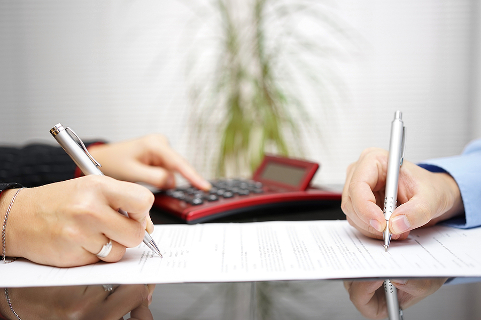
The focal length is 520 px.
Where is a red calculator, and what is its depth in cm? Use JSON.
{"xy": [247, 192], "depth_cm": 56.6}
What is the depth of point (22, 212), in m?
0.397
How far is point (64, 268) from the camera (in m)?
0.384
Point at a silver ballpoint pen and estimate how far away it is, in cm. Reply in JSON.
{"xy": [393, 171], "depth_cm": 43.7}
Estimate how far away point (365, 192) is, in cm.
42.6
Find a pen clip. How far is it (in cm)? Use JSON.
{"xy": [84, 147], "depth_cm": 41.9}
